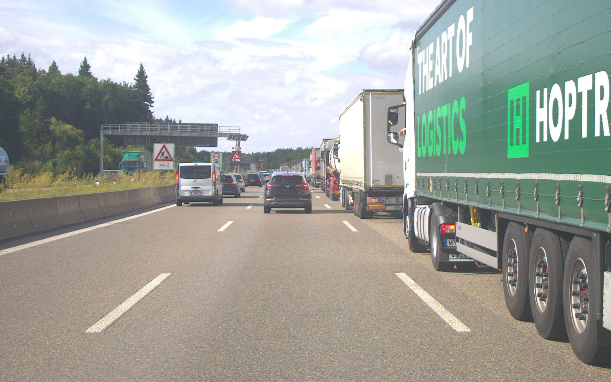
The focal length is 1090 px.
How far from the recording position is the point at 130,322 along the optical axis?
11.1 m

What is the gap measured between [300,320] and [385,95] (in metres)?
21.5

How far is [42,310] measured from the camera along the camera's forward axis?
12177mm

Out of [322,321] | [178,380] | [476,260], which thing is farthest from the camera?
[476,260]

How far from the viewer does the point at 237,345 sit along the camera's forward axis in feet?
31.8

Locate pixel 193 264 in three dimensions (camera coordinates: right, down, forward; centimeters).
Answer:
(-183, 128, 1815)

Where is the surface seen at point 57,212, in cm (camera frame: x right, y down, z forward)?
(-683, 71, 3030)

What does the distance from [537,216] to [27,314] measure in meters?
5.61

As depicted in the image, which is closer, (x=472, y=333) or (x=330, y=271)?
(x=472, y=333)

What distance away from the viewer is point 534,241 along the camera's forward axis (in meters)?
10.7

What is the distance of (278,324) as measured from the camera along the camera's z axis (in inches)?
435

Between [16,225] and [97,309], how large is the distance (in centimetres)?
1441

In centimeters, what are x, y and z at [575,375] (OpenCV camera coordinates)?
(207, 142, 827)

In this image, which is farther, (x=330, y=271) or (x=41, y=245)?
(x=41, y=245)

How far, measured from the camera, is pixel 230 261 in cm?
1878

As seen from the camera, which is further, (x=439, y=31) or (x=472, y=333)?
(x=439, y=31)

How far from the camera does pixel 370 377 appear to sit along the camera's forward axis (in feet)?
27.1

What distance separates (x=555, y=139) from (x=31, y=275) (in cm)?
969

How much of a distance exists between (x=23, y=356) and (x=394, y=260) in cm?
1062

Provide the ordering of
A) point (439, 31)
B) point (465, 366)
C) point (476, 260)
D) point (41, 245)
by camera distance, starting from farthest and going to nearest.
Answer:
point (41, 245)
point (439, 31)
point (476, 260)
point (465, 366)

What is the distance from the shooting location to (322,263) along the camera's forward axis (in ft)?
60.0

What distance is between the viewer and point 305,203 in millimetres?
39544

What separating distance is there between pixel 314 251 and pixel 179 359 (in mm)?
12251
